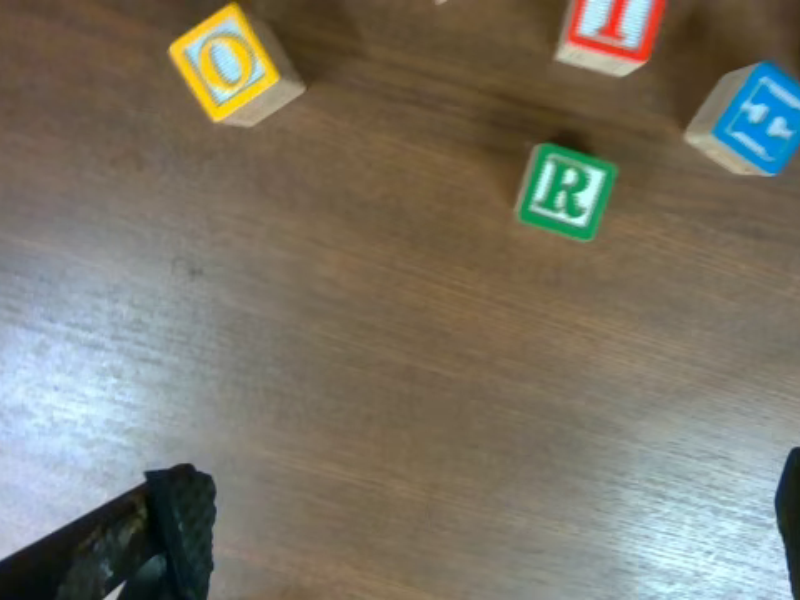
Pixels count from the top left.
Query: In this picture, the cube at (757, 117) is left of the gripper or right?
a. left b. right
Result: b
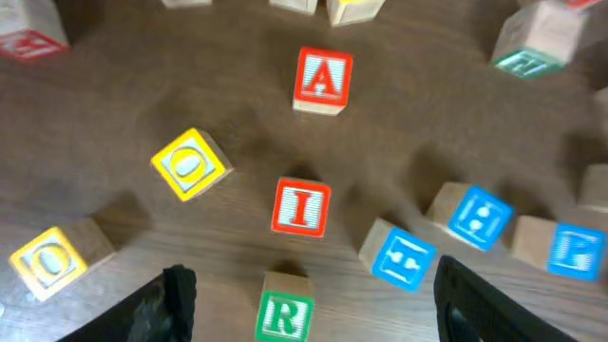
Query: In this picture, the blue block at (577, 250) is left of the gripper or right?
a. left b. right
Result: b
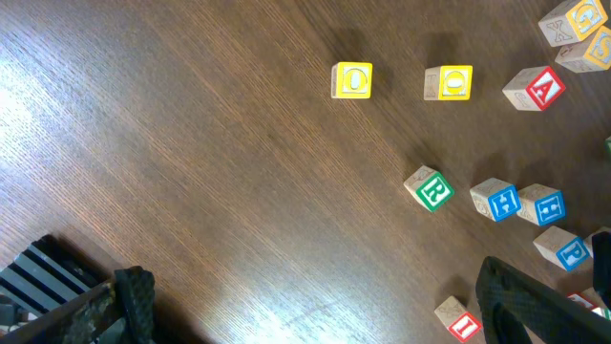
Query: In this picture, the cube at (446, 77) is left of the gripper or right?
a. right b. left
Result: a
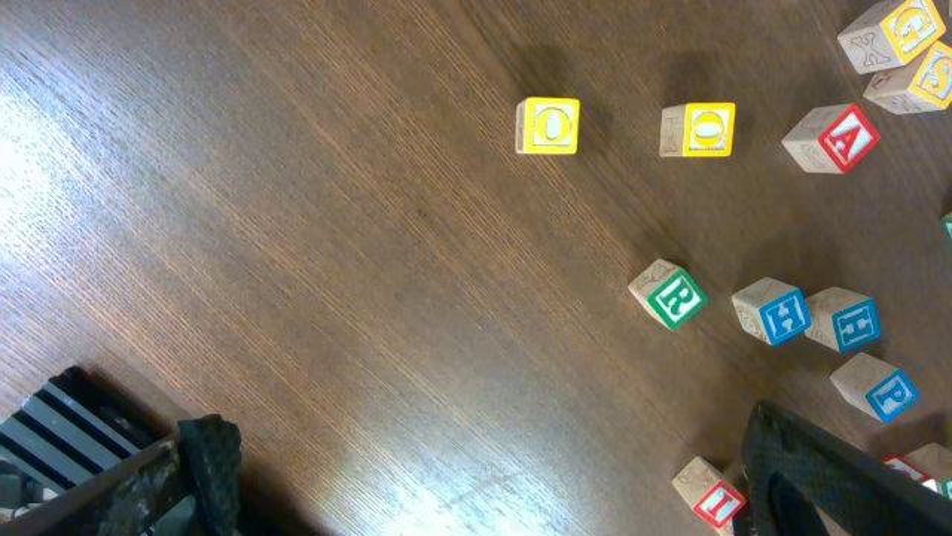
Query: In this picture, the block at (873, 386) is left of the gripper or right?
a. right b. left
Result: a
